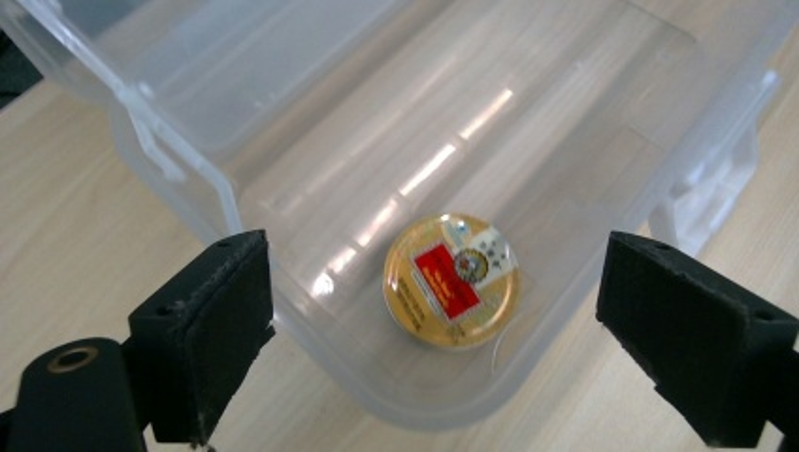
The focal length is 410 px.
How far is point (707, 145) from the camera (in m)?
0.15
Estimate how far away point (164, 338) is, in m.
0.06
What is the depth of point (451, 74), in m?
0.28
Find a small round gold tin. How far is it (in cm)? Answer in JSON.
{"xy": [449, 279], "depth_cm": 20.9}
